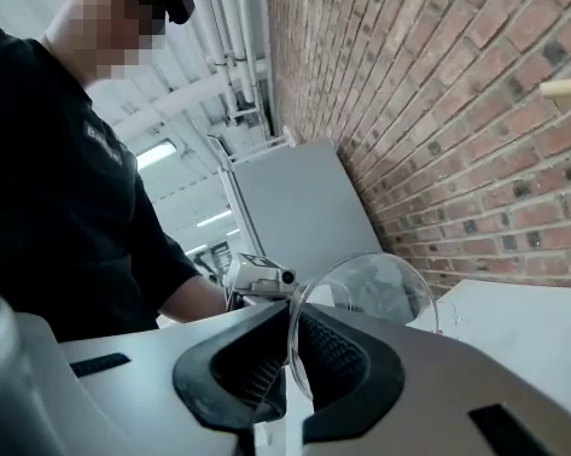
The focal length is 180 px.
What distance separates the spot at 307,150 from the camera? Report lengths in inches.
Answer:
Estimated at 32.5 inches.
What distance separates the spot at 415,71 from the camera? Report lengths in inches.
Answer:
Estimated at 11.9 inches.
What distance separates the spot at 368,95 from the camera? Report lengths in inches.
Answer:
Estimated at 20.1 inches.
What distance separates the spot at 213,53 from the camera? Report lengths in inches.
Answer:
Estimated at 37.9 inches.
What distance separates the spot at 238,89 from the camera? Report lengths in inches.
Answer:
Estimated at 61.2 inches.
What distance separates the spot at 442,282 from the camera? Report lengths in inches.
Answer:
Estimated at 21.0 inches.
